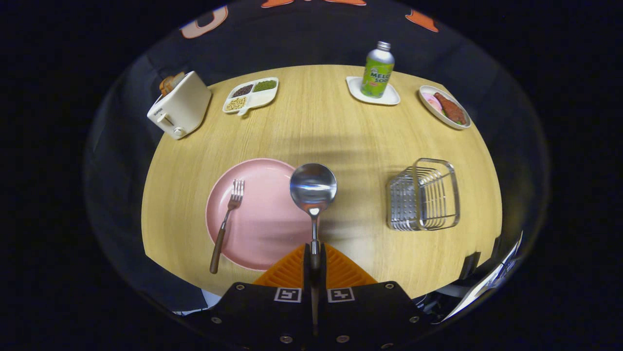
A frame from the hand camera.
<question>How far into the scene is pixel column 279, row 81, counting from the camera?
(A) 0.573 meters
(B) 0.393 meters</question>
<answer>(B) 0.393 meters</answer>
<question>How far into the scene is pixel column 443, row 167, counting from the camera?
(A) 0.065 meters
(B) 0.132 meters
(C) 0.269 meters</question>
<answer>(C) 0.269 meters</answer>
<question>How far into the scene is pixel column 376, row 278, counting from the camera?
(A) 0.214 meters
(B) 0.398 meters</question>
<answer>(A) 0.214 meters</answer>
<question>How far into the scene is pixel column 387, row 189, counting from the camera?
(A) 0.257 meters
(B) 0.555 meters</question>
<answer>(A) 0.257 meters</answer>
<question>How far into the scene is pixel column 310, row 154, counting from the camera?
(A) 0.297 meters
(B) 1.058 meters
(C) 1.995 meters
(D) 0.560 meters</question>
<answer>(A) 0.297 meters</answer>
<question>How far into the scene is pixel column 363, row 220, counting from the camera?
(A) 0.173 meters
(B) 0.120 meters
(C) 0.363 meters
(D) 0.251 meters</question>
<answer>(D) 0.251 meters</answer>
